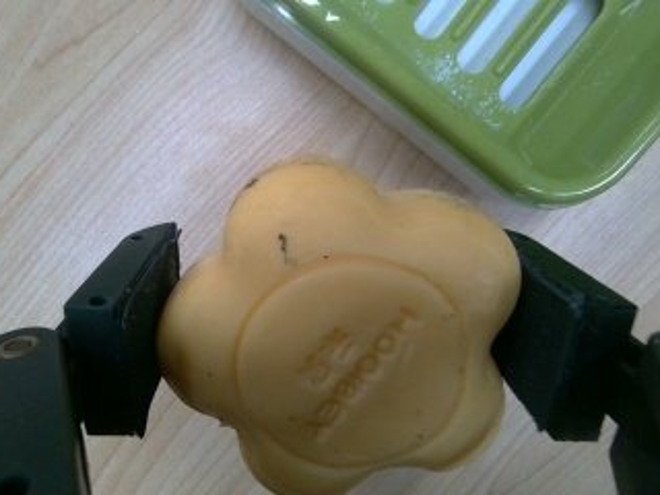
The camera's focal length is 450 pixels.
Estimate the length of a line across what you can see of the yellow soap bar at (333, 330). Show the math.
Actual size ≈ 4.9 cm
Edge pixels: (166, 308), (487, 351)
Apparent size = √((487 - 166)² + (351 - 308)²) = 324 px
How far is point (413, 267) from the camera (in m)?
0.059
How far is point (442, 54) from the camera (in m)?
0.136
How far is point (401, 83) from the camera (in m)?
0.114
